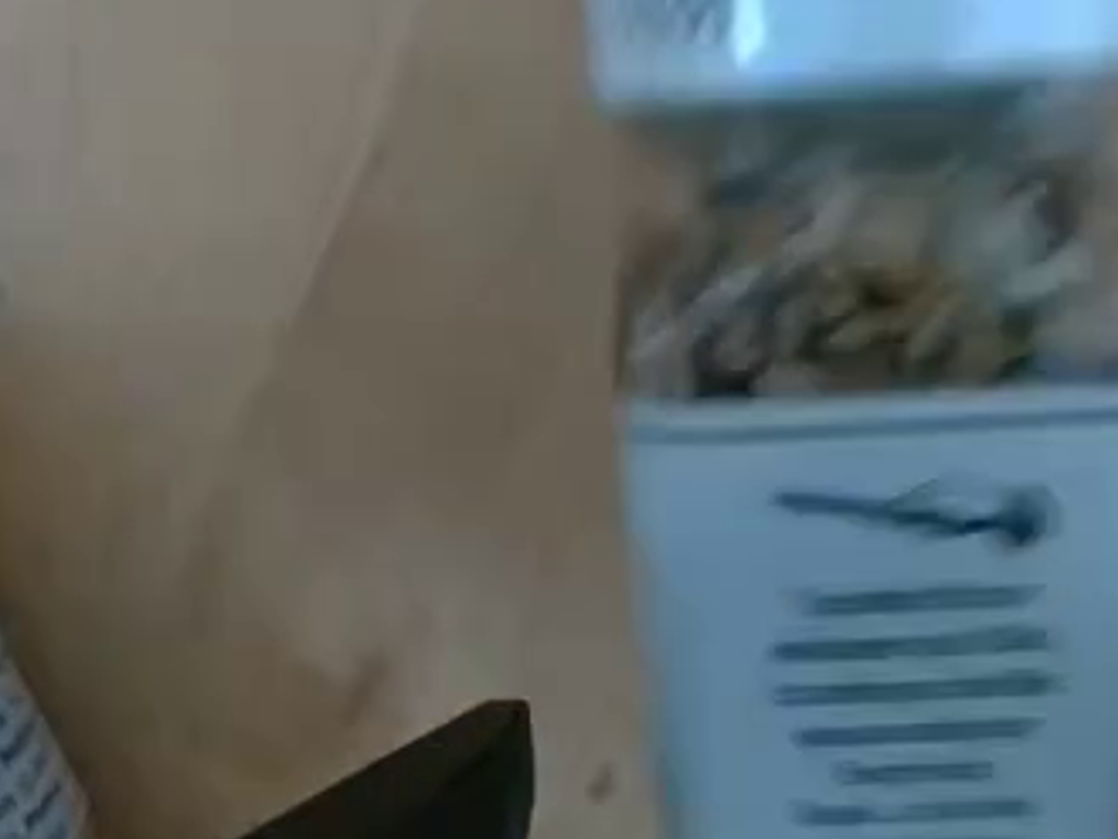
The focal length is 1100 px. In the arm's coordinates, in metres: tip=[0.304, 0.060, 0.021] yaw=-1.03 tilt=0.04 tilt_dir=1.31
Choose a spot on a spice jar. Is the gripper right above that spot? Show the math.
Spice jar: pixel (942, 718)
Where the gripper would land: (830, 740)
Gap right in the image ≈ 0.007 m
Gap up in the image ≈ 0.015 m
Image right, in the arm's axes = (cos(yaw), sin(yaw)) = (cos(-1.03), sin(-1.03)) = (0.515, -0.857)
Image up, in the arm's axes = (-sin(yaw), cos(yaw)) = (0.857, 0.515)
Move = gap right * image right + gap up * image up = 0.007 * (0.515, -0.857) + 0.015 * (0.857, 0.515) = (0.016, 0.002) m
Goal = tip + move = (0.304, 0.060) + (0.016, 0.002) = (0.320, 0.062) m
Distance to move = sqrt(0.016^2 + 0.002^2) = 0.016 m
Lined up (within 0.02 m)? 0.016 < 0.02, so yes
